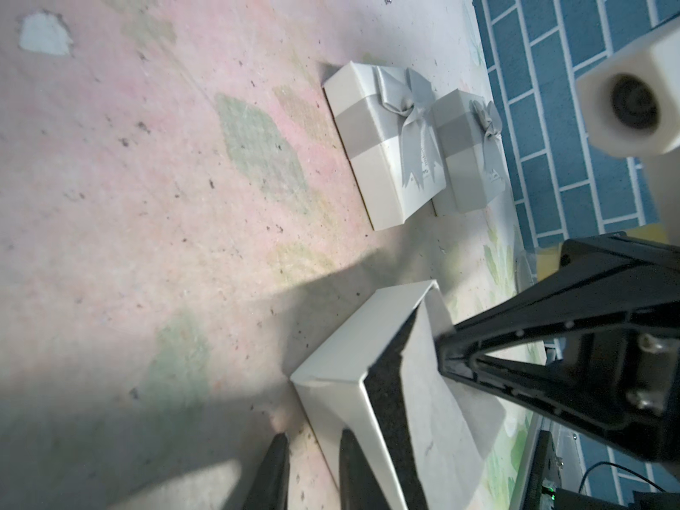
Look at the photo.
How far does the camera sit from the ribboned white lid at (383, 145)? No need to be exact.
14 centimetres.
How distant is the spot at pixel (429, 187) from the ribboned white lid at (383, 145)? No need to be exact.
My estimate is 5 centimetres.
What's the distance to the spot at pixel (174, 347) from the camera position? No need to be exact.
7 centimetres or so.
Between the spot at pixel (524, 443) and the spot at pixel (429, 187), which is nearer the lens?
The closer one is the spot at pixel (429, 187).
From the camera's point of view, is the spot at pixel (365, 174) or the spot at pixel (134, 416) farther away?
The spot at pixel (365, 174) is farther.
Estimate depth: the spot at pixel (184, 130). No need to be exact.
I'd say 9 centimetres.
what depth is the spot at pixel (213, 457) at
No need to be exact.
It's about 8 centimetres away.
